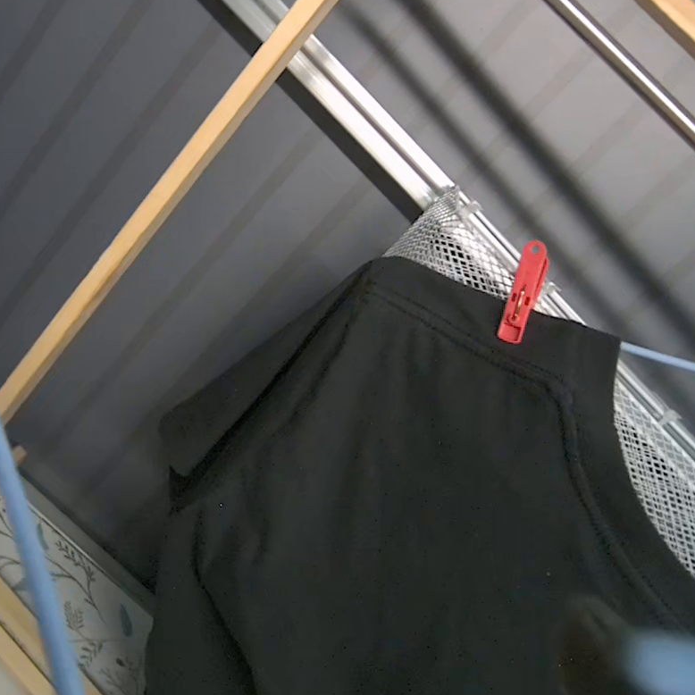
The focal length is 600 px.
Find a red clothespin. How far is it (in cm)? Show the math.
Position in the image: (523, 296)
Edge pixels: (508, 343), (542, 243)
Apparent size = √((542 - 508)² + (343 - 243)²) = 106 px
Actual size ≈ 5.6 cm
Depth = focal length × actual size / apparent size = 600 × 5.6 / 106 = 31.7 cm
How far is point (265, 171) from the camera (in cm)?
49.9
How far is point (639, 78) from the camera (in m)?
0.297
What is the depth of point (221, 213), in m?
0.513
